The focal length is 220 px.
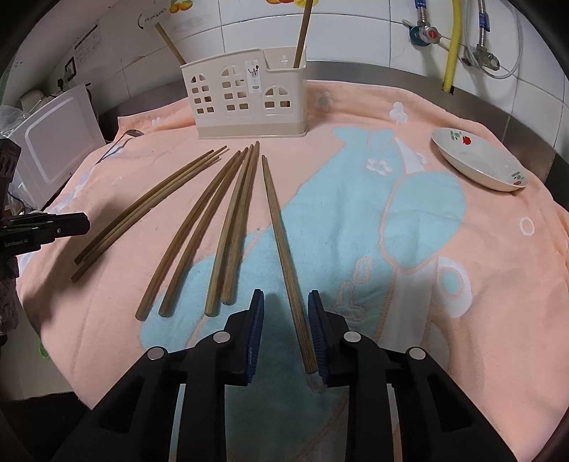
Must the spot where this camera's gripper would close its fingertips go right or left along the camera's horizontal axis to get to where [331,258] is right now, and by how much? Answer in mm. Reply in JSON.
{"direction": "right", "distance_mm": 33}

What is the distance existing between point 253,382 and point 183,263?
10.1 cm

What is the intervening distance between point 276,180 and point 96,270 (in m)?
0.216

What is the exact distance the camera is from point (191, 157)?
0.287 metres

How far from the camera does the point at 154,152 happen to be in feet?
1.073

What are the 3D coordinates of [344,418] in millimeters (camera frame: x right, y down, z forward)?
(32, 93, 83)

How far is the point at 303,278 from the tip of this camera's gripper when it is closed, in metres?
0.023

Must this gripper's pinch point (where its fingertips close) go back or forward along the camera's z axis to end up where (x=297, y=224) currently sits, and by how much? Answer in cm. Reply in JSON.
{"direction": "forward", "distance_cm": 4.9}

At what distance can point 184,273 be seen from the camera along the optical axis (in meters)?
0.153

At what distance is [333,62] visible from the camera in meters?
0.294

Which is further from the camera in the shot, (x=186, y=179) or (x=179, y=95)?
(x=179, y=95)

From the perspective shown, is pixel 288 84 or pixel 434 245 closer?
pixel 434 245

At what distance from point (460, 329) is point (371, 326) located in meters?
0.068

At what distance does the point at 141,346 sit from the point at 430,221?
25.2 cm

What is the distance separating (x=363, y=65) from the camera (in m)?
0.283

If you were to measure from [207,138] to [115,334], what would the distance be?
32.8cm

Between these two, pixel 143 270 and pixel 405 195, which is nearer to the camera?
pixel 143 270

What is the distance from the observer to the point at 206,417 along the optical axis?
41 mm

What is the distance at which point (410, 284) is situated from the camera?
0.131 meters

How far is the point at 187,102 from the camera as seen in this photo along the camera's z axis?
0.387m

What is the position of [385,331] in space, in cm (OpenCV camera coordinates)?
(6.1, 5.4, 11.3)

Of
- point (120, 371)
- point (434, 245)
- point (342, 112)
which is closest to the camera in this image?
point (120, 371)

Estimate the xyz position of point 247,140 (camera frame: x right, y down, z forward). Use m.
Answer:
(-0.056, -0.155, 0.308)

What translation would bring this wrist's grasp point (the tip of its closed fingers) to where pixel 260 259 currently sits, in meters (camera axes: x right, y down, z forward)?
(-0.018, -0.024, 0.029)

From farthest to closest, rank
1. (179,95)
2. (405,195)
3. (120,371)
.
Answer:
(179,95) > (405,195) > (120,371)

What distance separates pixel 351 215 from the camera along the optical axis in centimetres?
18.1

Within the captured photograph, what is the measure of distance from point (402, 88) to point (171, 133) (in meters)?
0.476
